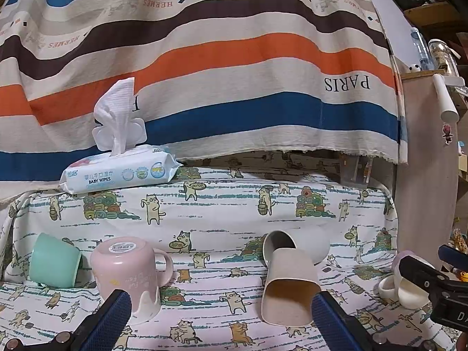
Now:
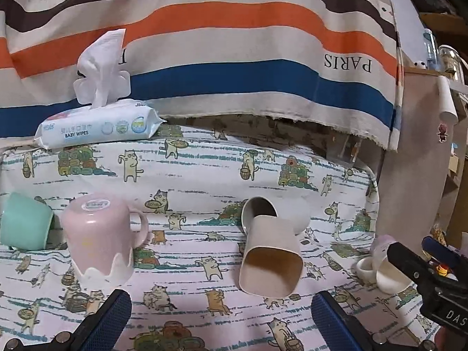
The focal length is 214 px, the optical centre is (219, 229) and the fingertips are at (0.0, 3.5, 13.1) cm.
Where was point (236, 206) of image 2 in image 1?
[257, 241]
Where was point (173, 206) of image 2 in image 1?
[196, 246]
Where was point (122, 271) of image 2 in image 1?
[149, 308]
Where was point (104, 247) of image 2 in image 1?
[131, 285]
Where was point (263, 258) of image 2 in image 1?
[283, 288]
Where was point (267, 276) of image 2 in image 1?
[287, 306]
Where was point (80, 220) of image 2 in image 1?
[107, 261]
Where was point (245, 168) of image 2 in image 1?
[262, 204]
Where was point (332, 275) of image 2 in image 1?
[355, 299]
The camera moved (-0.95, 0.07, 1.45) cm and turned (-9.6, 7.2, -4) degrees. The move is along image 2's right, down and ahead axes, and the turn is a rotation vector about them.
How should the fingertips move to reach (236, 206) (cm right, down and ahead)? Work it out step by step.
Same point in image 1: (257, 241)
Lens distortion: small
With the camera's turn undone = (257, 241) rotated by (9.6, -7.2, 4) degrees = (230, 207)
Parallax in x = 230 - 236 = -6 px, too small to triangulate
Depth by eye ≈ 38.7 cm
Right of the camera = (x - centre x) * depth / focal length = (236 - 219) * 38.7 / 214 = 3.1 cm
Down from the camera = (y - centre y) * depth / focal length = (206 - 229) * 38.7 / 214 = -4.2 cm
From the fingertips = (right, down, depth) - fingertips = (3.1, -4.2, 38.7) - (0.0, 3.5, 13.1) = (3.1, -7.7, 25.6) cm
If I closed now, would that point be between the fingertips? no
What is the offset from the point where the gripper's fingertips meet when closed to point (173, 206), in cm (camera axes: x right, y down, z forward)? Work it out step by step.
Same point in image 1: (196, 246)
Lens distortion: small
With the camera's turn undone = (196, 246) rotated by (9.6, -7.2, 4) degrees = (168, 207)
Parallax in x = 168 - 173 = -5 px, too small to triangulate
Depth by eye ≈ 35.0 cm
Right of the camera ≈ -7.7 cm
Down from the camera ≈ -3.8 cm
From the fingertips = (right, down, depth) - fingertips = (-7.7, -3.8, 35.0) - (0.0, 3.5, 13.1) = (-7.7, -7.3, 21.9) cm
If I closed now, would that point be between the fingertips? no
